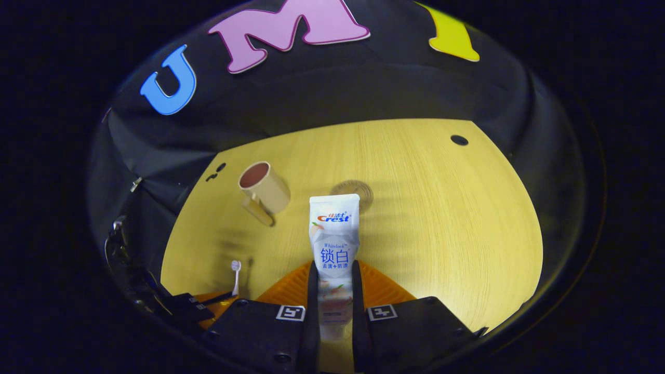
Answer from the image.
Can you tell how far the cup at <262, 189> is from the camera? 11.7 inches
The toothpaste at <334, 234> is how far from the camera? 5.1 inches
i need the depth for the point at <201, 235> 14.5 inches
